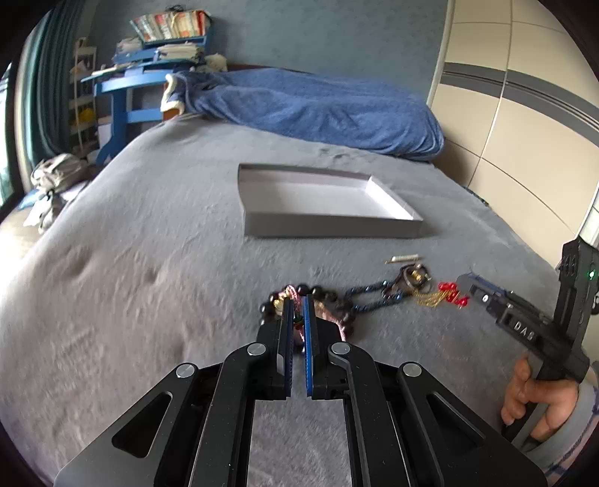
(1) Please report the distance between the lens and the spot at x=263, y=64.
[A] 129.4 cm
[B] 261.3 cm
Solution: A
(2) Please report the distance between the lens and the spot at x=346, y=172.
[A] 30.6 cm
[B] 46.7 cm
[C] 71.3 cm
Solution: B
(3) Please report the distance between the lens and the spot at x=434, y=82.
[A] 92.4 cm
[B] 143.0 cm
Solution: B
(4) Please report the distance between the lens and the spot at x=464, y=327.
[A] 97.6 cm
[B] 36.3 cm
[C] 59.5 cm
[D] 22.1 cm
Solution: D
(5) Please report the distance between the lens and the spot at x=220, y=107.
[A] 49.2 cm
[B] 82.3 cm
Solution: B
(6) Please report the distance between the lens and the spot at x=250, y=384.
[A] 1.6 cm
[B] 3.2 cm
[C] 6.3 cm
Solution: C
